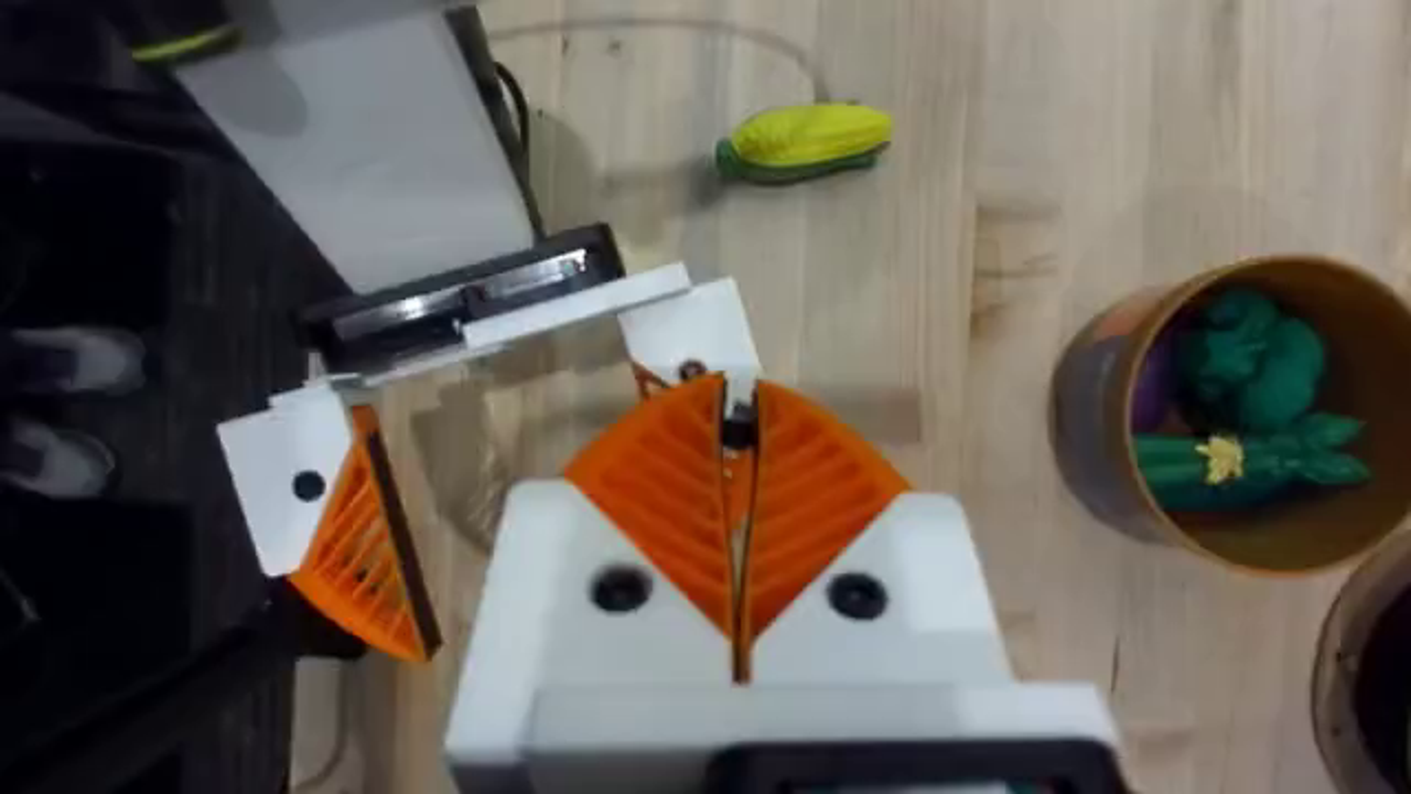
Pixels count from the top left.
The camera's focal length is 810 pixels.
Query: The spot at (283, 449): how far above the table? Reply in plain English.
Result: Its height is 181 mm.
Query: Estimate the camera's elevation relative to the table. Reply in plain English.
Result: It's 443 mm up.
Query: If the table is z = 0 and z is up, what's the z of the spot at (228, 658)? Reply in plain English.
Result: Its height is 98 mm.
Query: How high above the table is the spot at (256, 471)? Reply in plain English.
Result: It's 183 mm up.
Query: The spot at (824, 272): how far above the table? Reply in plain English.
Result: It's 0 mm up.
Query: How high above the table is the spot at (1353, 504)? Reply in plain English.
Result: It's 78 mm up.
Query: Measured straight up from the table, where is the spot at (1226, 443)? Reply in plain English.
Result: It's 64 mm up.
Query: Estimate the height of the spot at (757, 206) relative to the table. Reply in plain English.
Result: It's 0 mm up.
